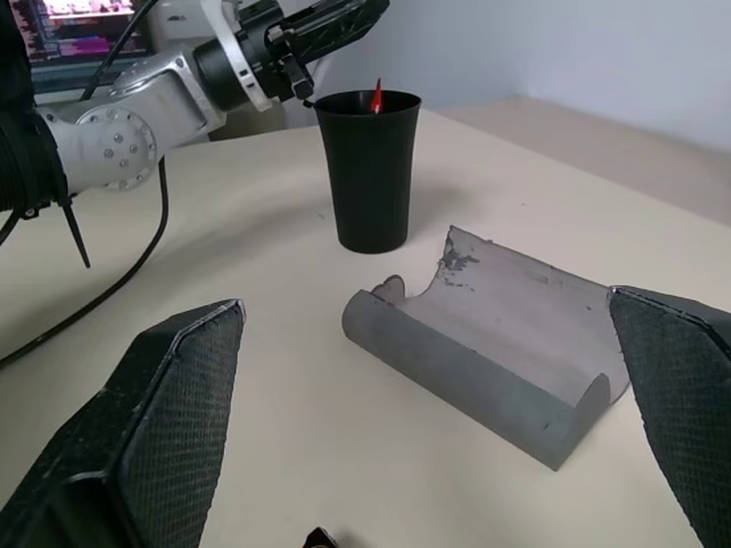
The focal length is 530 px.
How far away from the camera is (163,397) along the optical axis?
0.07 m

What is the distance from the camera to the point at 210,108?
0.37 metres

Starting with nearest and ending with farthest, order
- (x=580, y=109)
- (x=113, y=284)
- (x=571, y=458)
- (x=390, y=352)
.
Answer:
(x=571, y=458) → (x=390, y=352) → (x=113, y=284) → (x=580, y=109)

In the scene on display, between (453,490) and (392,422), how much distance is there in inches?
2.01

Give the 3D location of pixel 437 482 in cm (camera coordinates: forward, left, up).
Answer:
(24.1, -3.4, -9.7)

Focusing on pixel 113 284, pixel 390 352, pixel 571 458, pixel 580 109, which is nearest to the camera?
pixel 571 458

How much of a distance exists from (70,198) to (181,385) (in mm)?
321

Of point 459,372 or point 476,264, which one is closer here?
point 459,372

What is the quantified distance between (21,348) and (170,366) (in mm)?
336

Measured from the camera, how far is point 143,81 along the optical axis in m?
0.35

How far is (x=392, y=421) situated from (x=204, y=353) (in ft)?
0.69

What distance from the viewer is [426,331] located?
29.7cm

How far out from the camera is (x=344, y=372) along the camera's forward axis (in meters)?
0.31

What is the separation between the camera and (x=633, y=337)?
0.297 feet

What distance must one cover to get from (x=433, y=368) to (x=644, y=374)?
21.7 centimetres

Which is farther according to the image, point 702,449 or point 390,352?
point 390,352

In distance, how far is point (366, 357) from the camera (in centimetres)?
32.3

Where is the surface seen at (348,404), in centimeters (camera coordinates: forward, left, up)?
(29.0, 0.9, -7.2)

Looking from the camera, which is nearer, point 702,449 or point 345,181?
point 702,449

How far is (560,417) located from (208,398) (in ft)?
0.68

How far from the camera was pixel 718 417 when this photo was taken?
6.8 centimetres

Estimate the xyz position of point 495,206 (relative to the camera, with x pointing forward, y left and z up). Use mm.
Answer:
(504, -126, 65)

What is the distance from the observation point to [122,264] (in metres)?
0.43
